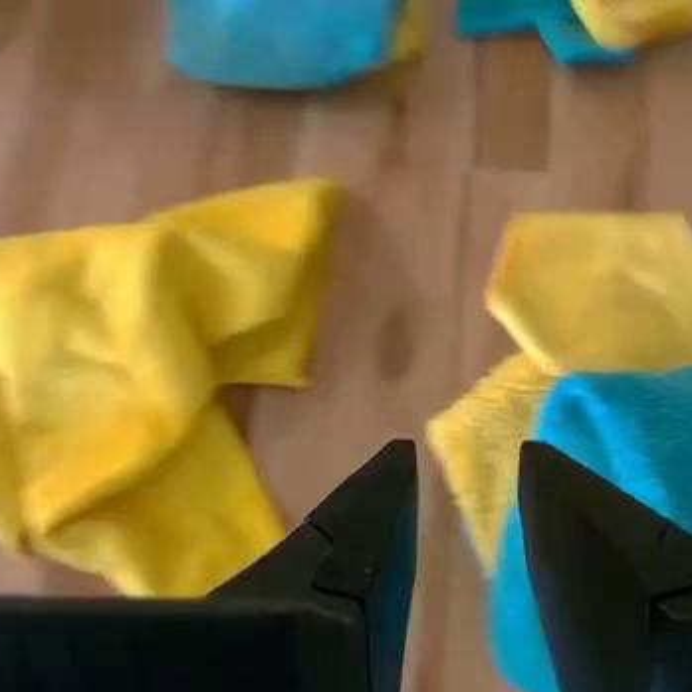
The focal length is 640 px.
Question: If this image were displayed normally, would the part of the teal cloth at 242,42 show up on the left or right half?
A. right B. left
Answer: B. left

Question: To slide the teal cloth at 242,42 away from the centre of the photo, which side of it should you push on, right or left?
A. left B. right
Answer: B. right

